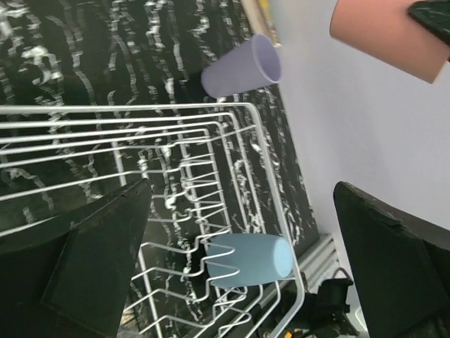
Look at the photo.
I need to line up with the cup located at (250, 68). How far sideways? [millimeters] A rough figure will do.
=> 5 to the right
Depth reading at the cup located at (250, 68)? [millimeters] A rough figure will do.
=> 505
